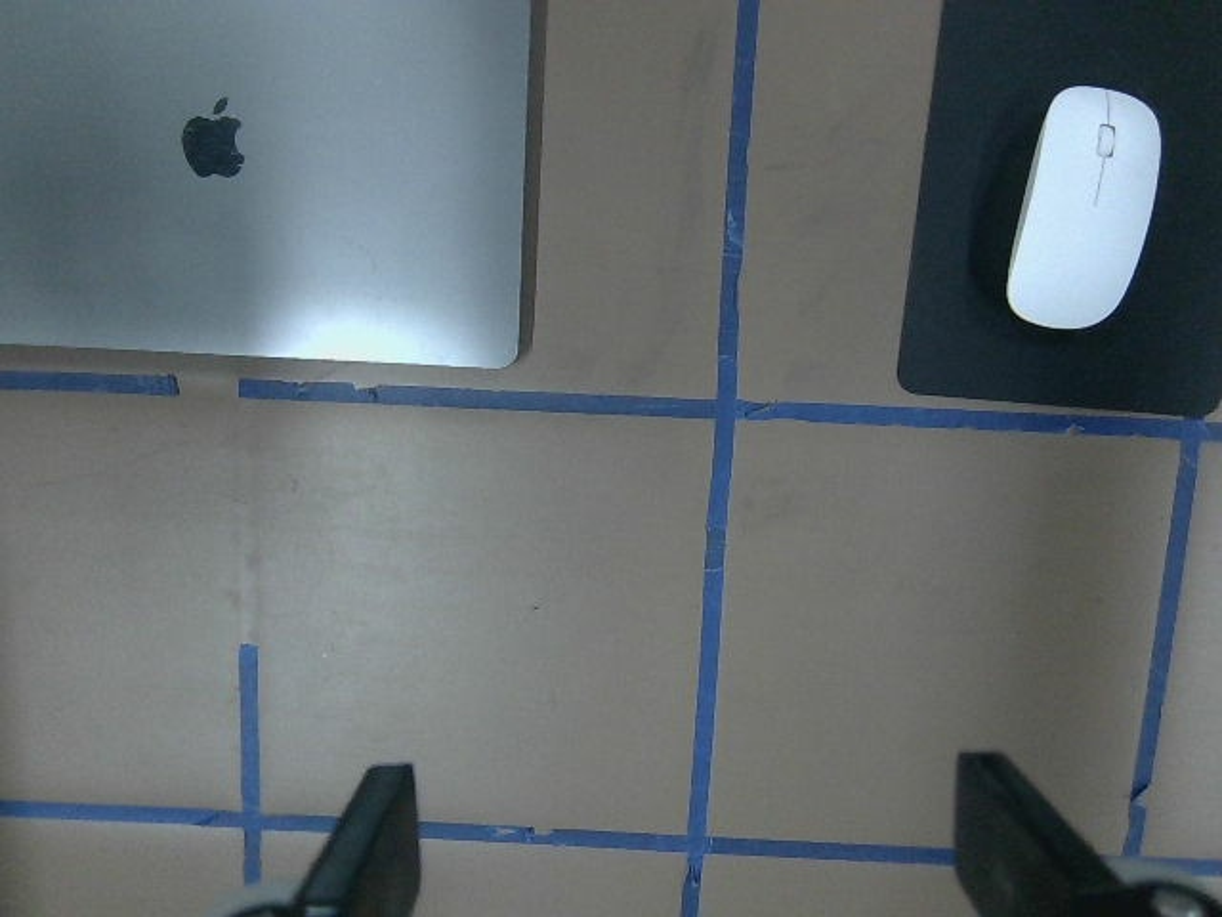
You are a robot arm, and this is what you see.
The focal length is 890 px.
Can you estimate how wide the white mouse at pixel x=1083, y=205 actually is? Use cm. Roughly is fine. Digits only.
6

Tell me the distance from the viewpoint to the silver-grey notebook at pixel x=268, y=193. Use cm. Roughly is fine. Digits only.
44

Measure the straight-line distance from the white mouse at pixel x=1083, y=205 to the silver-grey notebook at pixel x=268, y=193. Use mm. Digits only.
389

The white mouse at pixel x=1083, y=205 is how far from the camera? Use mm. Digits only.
412

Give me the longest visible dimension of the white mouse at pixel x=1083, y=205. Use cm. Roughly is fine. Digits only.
11

